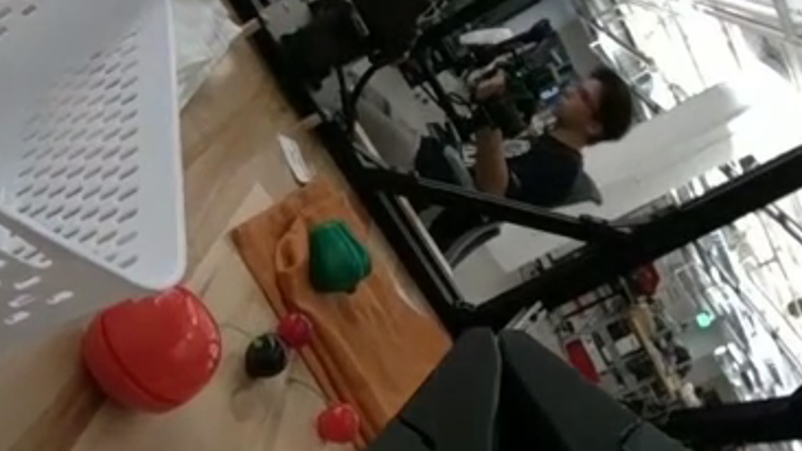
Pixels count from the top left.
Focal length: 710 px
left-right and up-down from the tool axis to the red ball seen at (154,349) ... left 12.9 cm / down 8.4 cm
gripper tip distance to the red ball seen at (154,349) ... 22.2 cm
